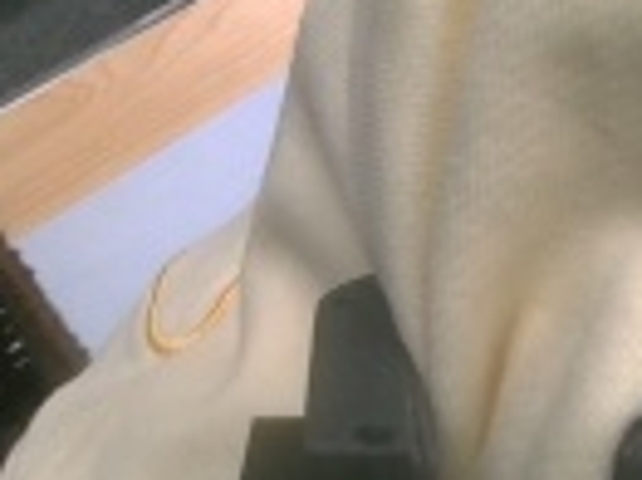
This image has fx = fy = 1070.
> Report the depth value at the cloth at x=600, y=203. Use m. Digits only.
0.079
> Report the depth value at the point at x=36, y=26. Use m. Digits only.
1.533
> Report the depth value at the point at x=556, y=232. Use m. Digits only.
0.081
